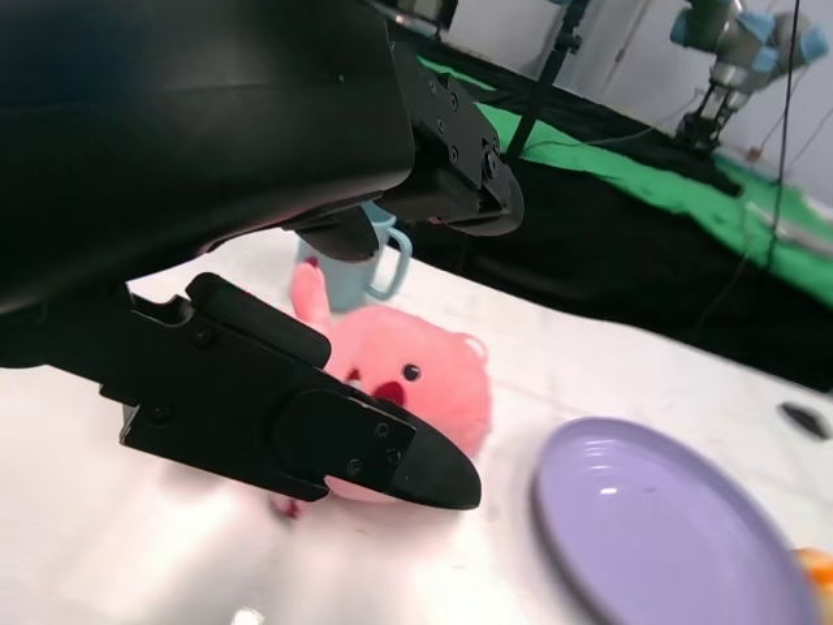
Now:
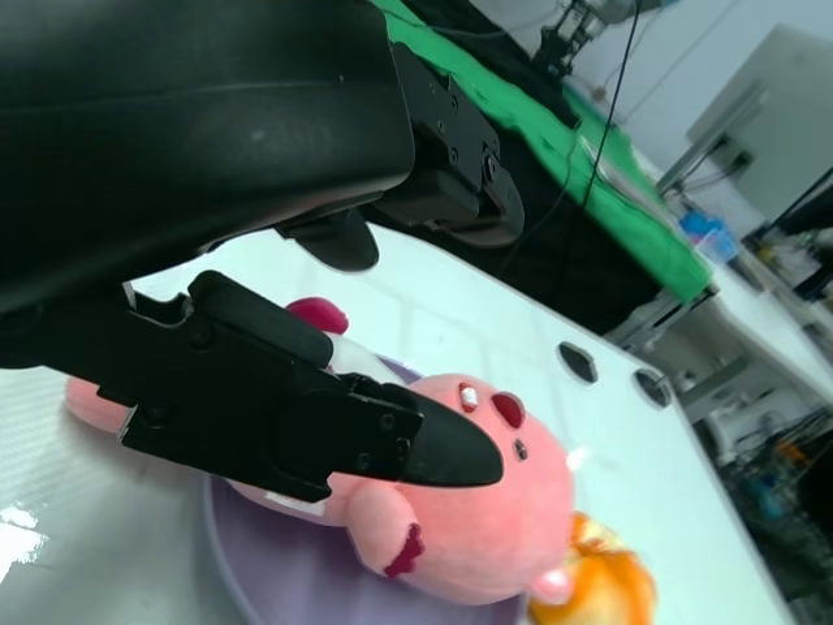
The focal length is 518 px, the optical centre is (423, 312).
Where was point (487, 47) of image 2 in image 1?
[635, 144]
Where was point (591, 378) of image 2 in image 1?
[823, 435]
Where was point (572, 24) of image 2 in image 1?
[714, 104]
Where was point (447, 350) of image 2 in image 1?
[672, 417]
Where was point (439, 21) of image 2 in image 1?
[589, 135]
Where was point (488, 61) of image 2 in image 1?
[640, 157]
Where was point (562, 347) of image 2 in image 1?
[785, 406]
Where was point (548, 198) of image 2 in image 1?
[729, 268]
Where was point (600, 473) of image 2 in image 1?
out of view
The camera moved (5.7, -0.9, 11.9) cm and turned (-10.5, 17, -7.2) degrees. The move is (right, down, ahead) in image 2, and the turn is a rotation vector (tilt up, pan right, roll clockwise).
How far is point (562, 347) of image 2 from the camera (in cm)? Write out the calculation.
Same point in image 1: (785, 406)
Lens distortion: small
With the camera's turn undone = (785, 406) rotated by (10.5, -17, 7.2) degrees = (580, 332)
Parallax in x = 580 - 562 = 18 px
Pixels from centre = 580 - 423 = 157 px
Depth = (focal length · move right - pixels from centre · move ahead) / parallax = (518 · 5.7 - 157 · 11.9) / 18 = (2952.6 - 1868.3) / 18 = 1084.3 / 18 = 60.2 cm
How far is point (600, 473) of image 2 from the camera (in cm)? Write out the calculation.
Same point in image 1: out of view, so can't triangulate
Depth by eye ≈ 47.3 cm
